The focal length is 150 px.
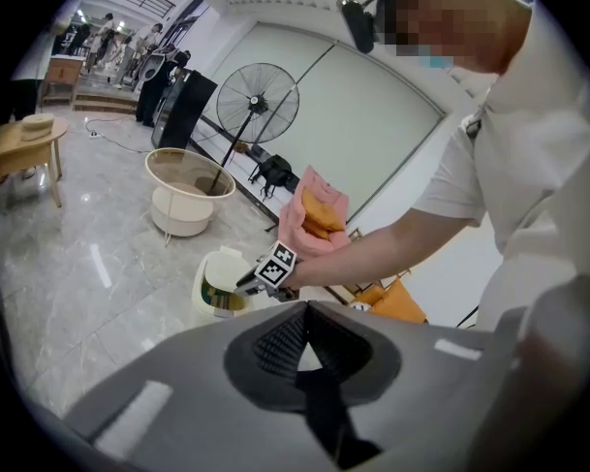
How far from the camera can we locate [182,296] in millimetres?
695

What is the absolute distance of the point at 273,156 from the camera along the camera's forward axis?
1.75 meters

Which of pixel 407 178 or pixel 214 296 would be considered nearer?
pixel 214 296

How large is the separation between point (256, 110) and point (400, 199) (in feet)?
5.76

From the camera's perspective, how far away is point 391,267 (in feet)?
0.92

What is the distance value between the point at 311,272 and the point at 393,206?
1551mm

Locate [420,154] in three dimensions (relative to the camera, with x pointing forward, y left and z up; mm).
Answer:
(1166, -1385, 898)

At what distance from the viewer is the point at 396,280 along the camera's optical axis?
1.06m

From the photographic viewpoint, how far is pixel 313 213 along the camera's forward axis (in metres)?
1.17

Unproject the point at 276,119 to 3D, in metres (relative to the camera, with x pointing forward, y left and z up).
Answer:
(1.166, 0.186, 1.105)

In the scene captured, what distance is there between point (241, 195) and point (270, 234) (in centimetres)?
72.3

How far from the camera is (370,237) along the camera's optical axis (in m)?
0.31

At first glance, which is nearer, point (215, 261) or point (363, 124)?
point (215, 261)

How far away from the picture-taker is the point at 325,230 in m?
1.36

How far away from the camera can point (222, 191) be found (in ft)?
3.50

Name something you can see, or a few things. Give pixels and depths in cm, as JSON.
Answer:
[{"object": "lid", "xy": [228, 271], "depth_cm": 56.4}]

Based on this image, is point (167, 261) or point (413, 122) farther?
point (413, 122)

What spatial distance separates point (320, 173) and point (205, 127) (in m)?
2.08
